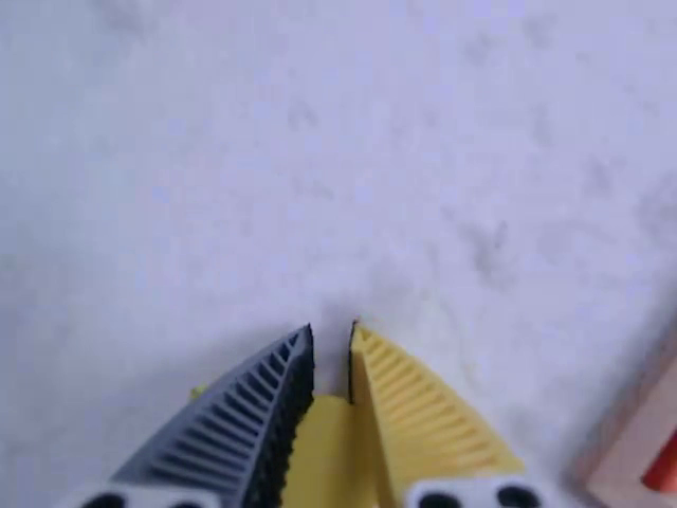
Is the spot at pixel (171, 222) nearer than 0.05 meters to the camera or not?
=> No
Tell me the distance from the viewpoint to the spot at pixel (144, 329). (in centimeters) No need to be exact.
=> Approx. 12 centimeters
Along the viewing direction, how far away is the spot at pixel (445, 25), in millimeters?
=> Approx. 132 millimeters
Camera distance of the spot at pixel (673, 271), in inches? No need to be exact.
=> Approx. 5 inches
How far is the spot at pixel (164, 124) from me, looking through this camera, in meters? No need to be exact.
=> Approx. 0.13 meters
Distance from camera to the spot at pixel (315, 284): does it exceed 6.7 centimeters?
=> Yes
